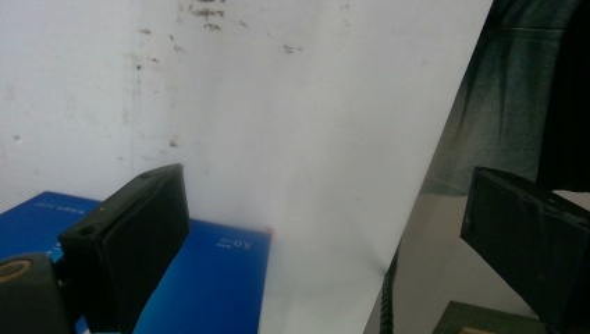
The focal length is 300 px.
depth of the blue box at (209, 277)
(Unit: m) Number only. 0.262
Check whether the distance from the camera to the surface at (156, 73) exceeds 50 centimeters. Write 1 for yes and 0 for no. 0
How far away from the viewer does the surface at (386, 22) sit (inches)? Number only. 10.2
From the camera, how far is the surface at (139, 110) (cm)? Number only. 28.7
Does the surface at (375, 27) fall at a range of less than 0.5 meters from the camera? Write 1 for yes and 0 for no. 1
